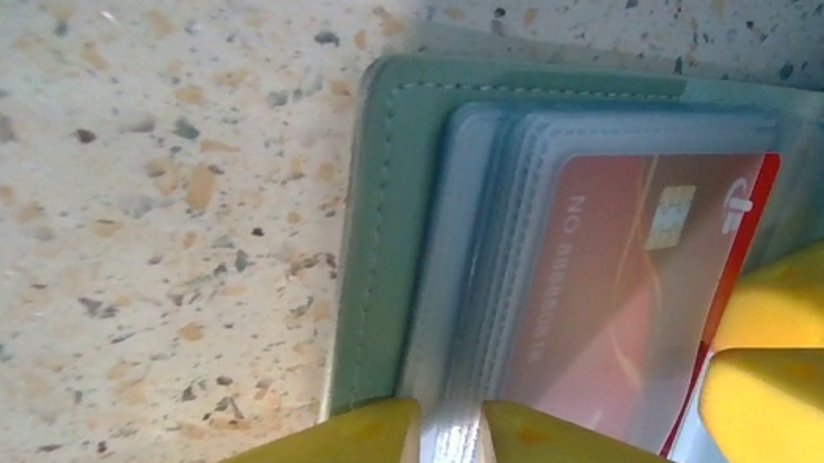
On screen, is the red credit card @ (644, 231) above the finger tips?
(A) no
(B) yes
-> B
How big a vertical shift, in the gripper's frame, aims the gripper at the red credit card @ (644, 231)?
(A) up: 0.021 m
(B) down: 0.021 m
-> A
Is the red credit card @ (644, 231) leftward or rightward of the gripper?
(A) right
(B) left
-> A
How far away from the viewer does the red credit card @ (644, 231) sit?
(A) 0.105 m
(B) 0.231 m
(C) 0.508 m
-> A
